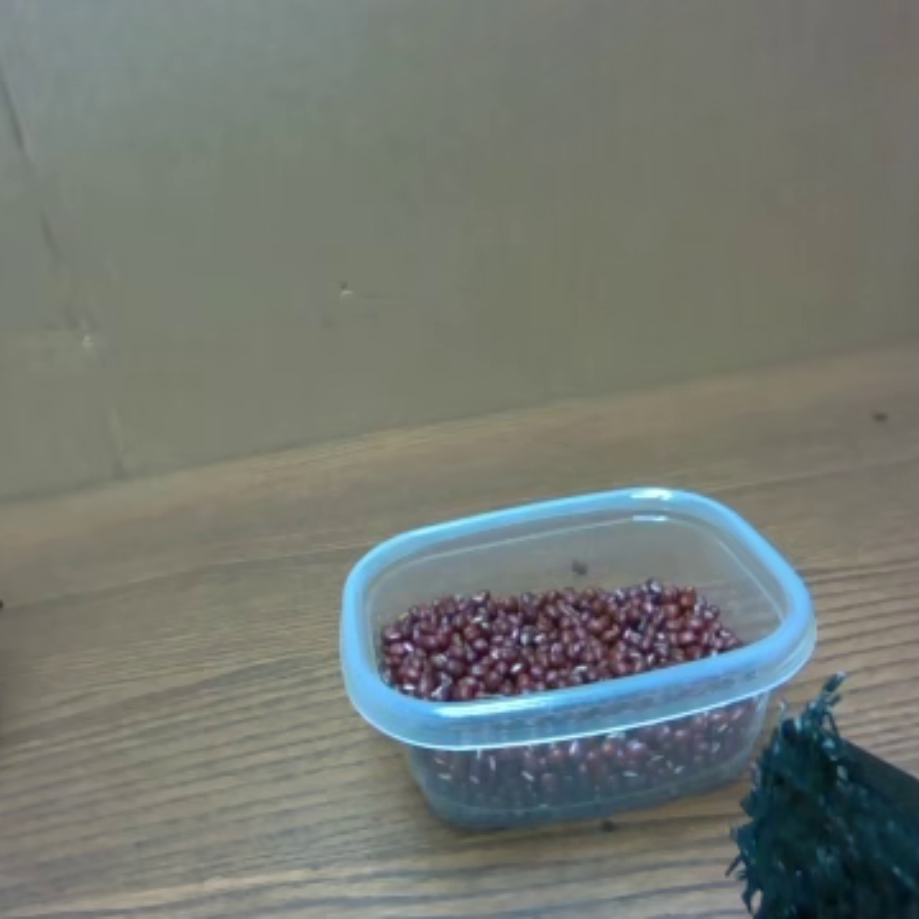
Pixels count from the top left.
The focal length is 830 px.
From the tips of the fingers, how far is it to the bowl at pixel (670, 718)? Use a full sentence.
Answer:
The bowl at pixel (670, 718) sits 0.184m from the gripper's fingertips.
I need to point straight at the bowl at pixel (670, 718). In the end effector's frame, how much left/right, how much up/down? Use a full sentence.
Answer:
The alignment correction needed for the bowl at pixel (670, 718) in the gripper's own frame is 0.092m right and 0.103m down.
